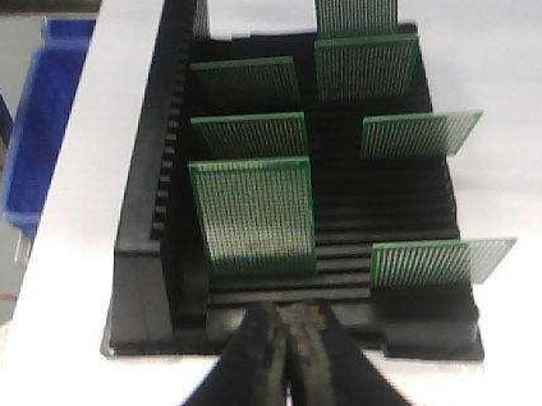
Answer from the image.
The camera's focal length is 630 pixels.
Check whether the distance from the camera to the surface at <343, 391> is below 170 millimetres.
yep

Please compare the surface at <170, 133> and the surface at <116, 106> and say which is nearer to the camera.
the surface at <170, 133>

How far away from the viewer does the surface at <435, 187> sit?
roughly 373 millimetres

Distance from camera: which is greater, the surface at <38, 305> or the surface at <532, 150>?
the surface at <532, 150>

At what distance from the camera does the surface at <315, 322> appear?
roughly 111 millimetres

